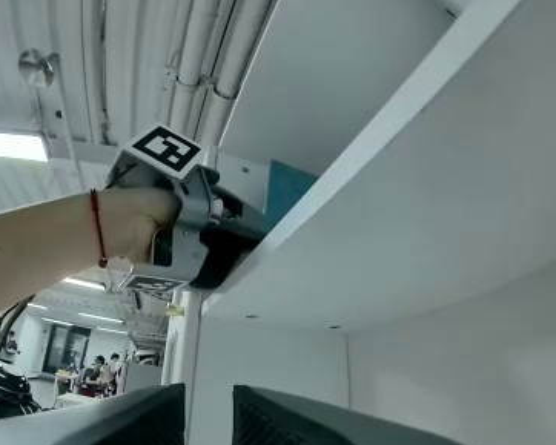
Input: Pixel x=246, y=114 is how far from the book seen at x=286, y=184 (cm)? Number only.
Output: 14.2
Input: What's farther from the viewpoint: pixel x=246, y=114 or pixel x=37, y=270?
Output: pixel x=246, y=114
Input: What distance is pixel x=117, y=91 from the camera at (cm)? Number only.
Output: 117.3
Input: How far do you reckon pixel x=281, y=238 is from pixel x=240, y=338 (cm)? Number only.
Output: 19.4
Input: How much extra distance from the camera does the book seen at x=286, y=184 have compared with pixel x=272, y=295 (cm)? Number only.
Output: 17.7
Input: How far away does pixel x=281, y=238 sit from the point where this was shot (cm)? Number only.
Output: 12.6
